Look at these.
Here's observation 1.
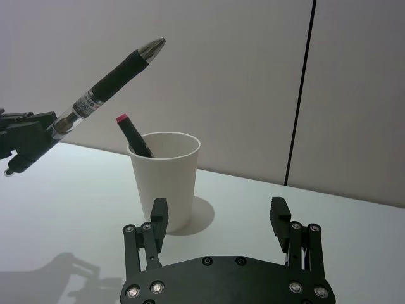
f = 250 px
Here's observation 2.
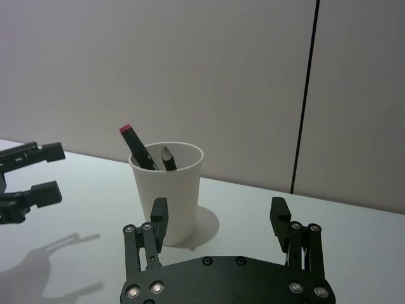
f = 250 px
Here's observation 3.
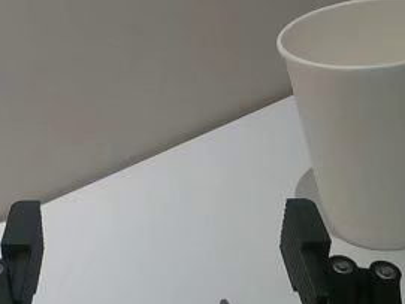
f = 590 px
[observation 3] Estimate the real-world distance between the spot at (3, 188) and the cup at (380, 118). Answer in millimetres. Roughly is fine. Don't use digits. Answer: two hundred sixty-four millimetres
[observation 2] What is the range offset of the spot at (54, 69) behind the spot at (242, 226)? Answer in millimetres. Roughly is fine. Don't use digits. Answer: one hundred eighty-three millimetres
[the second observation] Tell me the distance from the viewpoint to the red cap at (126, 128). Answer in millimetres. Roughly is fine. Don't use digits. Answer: two hundred ninety millimetres
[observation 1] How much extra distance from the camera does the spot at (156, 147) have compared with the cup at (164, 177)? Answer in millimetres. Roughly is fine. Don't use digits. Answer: sixty-four millimetres
